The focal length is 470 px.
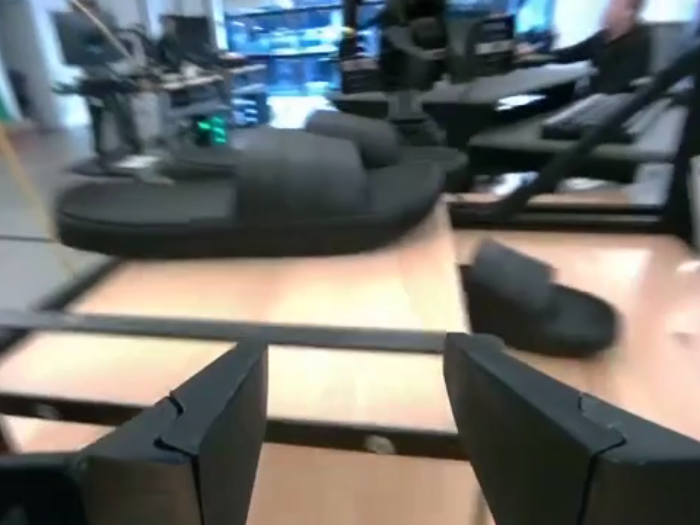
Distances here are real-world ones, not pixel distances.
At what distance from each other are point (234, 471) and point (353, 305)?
163 mm

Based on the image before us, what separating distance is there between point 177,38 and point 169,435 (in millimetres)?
5295

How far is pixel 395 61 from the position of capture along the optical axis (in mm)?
523

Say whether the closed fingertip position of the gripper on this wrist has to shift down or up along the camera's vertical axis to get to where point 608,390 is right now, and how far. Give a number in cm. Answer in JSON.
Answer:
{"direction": "down", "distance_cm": 8.3}

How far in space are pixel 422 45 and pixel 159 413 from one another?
0.531 m

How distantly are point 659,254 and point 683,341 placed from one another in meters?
0.217

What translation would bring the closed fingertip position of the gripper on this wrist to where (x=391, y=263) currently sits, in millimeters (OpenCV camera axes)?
(22, -20, 167)

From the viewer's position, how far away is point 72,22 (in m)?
3.781

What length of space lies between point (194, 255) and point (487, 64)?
40.6 cm

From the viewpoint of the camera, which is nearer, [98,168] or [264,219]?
[264,219]

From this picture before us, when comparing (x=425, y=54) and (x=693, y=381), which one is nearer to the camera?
(x=693, y=381)

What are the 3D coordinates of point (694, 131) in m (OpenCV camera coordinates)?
(0.417, -0.158, 0.608)

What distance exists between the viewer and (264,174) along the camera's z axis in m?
0.286

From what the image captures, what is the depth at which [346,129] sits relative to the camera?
0.373 meters

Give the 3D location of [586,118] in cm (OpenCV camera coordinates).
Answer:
(45.9, -28.0, 96.1)

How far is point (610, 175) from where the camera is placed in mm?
846

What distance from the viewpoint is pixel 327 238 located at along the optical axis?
282mm

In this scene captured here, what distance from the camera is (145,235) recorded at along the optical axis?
0.942 ft

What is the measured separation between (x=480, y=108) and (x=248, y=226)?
2.708 ft

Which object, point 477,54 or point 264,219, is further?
point 477,54

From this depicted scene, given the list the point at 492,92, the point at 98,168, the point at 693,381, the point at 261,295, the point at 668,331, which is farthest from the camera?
the point at 98,168

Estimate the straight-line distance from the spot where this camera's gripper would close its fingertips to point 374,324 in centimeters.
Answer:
11.1

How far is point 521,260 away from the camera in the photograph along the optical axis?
0.470 meters

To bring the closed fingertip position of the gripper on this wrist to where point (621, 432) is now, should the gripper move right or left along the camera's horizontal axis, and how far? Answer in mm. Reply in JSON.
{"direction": "right", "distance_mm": 35}

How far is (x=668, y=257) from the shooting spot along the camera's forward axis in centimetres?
63.0

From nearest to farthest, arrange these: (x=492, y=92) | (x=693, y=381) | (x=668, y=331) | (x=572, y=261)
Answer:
(x=693, y=381) → (x=668, y=331) → (x=572, y=261) → (x=492, y=92)

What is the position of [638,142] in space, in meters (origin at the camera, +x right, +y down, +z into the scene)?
(0.490, -0.206, 0.849)
